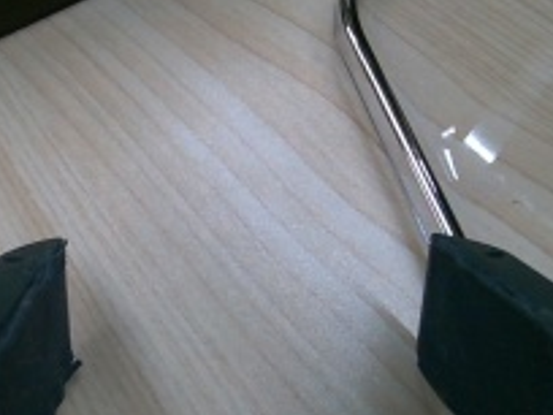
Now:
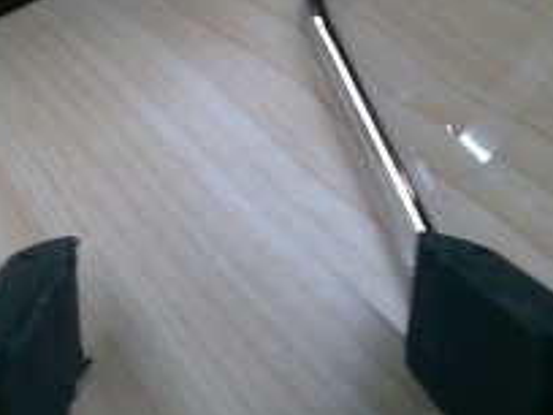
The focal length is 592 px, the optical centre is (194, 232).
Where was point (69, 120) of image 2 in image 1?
[95, 139]
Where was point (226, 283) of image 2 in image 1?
[260, 316]
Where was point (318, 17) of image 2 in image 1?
[352, 34]
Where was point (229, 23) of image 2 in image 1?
[259, 38]
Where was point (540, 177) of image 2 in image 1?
out of view
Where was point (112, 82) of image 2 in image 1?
[139, 100]
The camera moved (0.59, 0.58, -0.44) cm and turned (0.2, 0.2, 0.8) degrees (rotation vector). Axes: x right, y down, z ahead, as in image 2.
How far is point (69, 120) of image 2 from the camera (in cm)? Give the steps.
In image 1: (95, 139)
Lens distortion: small
Without the rotation = (95, 139) rotated by (-0.2, -0.2, -0.8) degrees = (92, 142)
Shift in x = 92 − 69 = 23 px
Pixels from centre = 92 − 194 = -102 px
Depth = (focal length × move right − pixels from centre × move ahead) / shift = (592 × 0.59 − (-102) × (-0.44)) / 23 = (349.28 − 44.88) / 23 = 304.4 / 23 = 13.2 cm
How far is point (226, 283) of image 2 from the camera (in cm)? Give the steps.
In image 1: (260, 316)
Lens distortion: small
Without the rotation = (260, 316) rotated by (-0.2, -0.2, -0.8) degrees = (259, 317)
Shift in y = 317 − 283 = 34 px
Pixels from centre = 317 − 232 = 85 px
Depth = (focal length × move down − pixels from centre × move ahead) / shift = (592 × 0.58 − 85 × (-0.44)) / 34 = (343.36 − (-37.4)) / 34 = 380.76 / 34 = 11.2 cm
